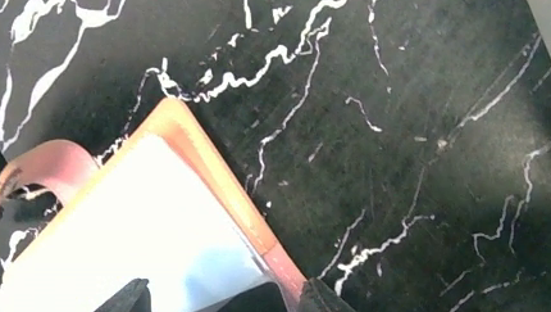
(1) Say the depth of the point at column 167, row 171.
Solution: about 0.169 meters
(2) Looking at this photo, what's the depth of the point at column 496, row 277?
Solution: about 0.137 meters
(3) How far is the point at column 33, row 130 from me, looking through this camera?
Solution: about 0.210 meters
